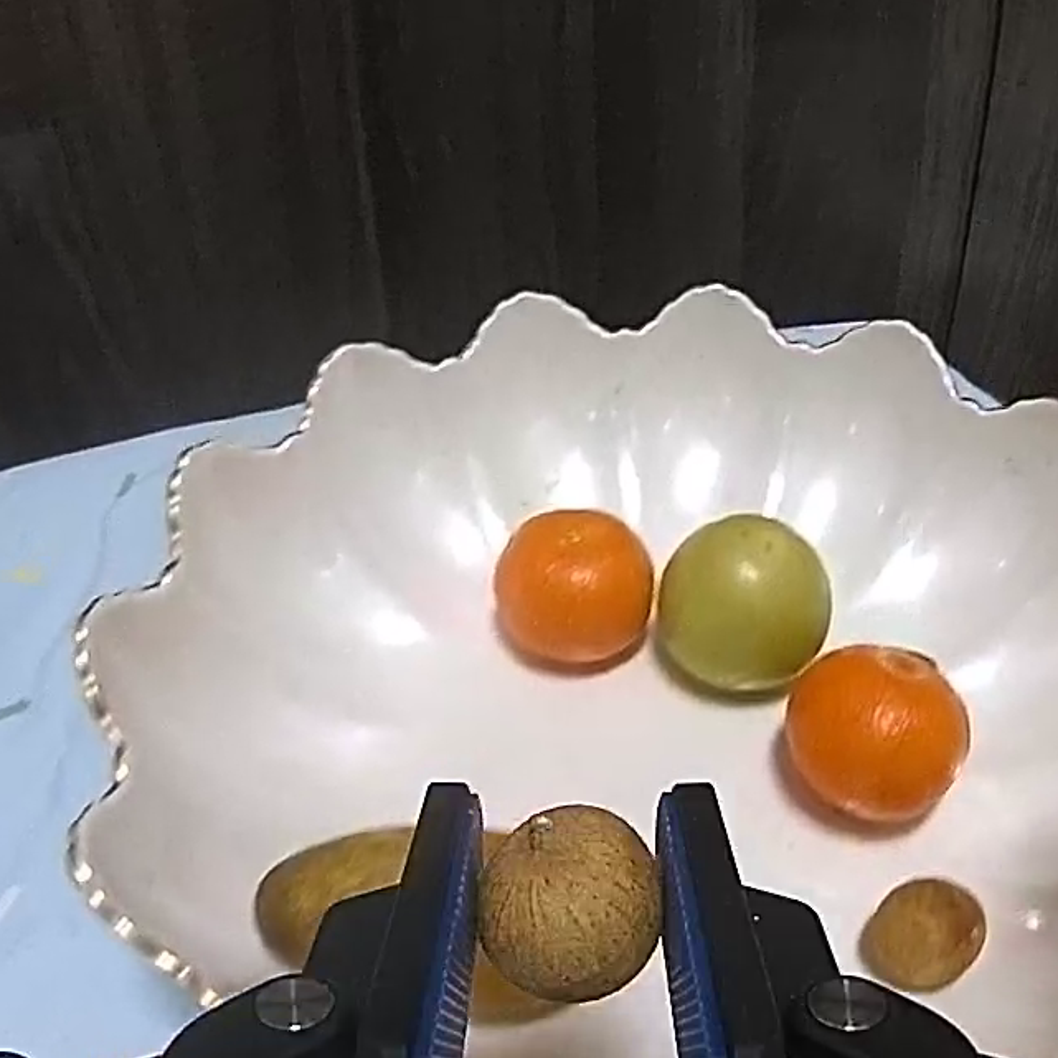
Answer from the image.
Width across the green fruit at (740, 621), please.
Answer:
4.6 cm
Camera-to-small brown fruit at (923, 935) range?
Answer:
20.2 cm
Work out how far the green fruit at (740, 621) is from the orange at (877, 733).
Answer:
4.9 cm
